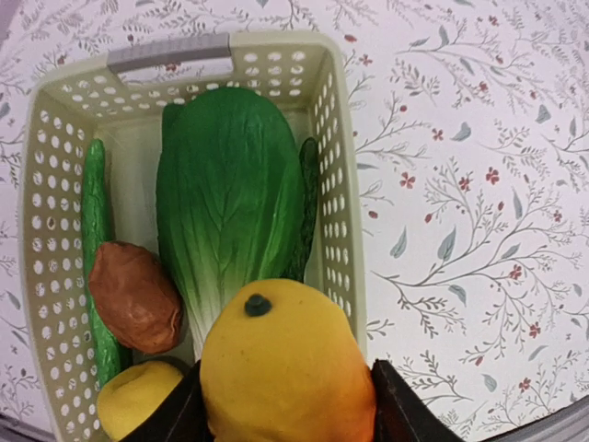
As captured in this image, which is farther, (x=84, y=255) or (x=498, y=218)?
(x=498, y=218)

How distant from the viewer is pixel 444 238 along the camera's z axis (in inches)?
9.64

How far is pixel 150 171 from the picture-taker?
0.767 feet

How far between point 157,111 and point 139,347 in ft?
0.584

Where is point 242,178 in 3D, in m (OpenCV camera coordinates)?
(-0.027, -0.021, 0.171)

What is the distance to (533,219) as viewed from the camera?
251 millimetres

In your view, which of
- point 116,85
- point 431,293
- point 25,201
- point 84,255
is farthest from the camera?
point 431,293

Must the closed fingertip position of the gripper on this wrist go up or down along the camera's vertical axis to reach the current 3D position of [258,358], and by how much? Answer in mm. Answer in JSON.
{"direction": "up", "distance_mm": 18}

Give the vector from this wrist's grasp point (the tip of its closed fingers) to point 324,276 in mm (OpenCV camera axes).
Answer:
(24, -7, 137)

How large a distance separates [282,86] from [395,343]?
22.1 cm

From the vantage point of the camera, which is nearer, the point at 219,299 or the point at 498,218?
the point at 219,299

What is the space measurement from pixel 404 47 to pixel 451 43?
59 millimetres

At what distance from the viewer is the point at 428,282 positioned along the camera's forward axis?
24.1cm

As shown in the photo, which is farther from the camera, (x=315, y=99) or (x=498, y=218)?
(x=498, y=218)

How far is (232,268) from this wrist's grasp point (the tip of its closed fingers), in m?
0.089

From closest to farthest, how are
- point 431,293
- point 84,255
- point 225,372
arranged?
point 225,372
point 84,255
point 431,293

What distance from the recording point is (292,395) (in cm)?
6.6

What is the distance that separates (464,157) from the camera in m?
0.251

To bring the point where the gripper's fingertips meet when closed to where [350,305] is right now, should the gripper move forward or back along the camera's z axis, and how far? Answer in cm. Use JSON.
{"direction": "forward", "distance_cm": 7.2}

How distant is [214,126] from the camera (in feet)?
0.562

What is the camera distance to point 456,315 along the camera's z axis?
0.789 feet

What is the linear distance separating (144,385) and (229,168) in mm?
147

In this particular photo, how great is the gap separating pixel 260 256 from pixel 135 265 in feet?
0.254

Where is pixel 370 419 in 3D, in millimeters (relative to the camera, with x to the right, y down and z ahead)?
(22, 58, 75)

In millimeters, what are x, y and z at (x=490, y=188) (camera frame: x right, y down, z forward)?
(184, -26, 251)

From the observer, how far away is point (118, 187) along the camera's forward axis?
9.07 inches

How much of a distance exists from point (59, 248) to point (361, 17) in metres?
0.327
